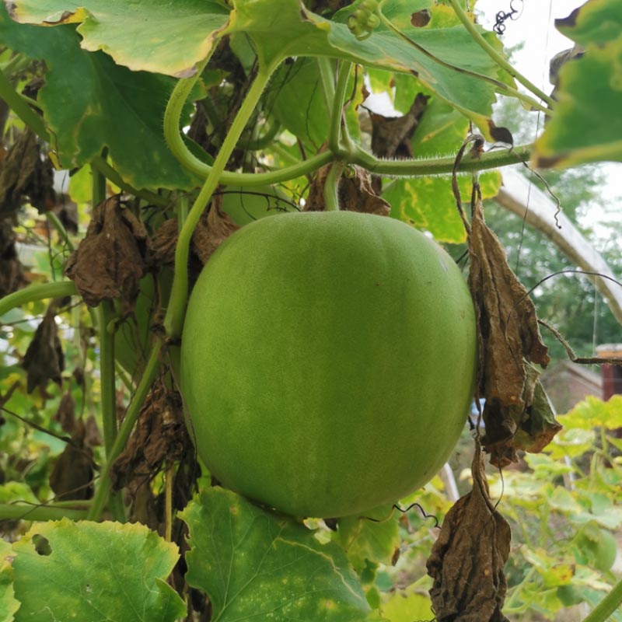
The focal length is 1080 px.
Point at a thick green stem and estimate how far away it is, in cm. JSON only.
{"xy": [201, 203], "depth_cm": 78.7}
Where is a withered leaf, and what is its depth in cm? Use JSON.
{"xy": [501, 317], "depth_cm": 81.4}
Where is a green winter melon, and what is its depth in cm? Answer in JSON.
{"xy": [327, 361], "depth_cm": 71.5}
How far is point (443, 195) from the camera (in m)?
1.117
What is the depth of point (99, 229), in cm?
88.9
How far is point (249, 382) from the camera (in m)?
0.727
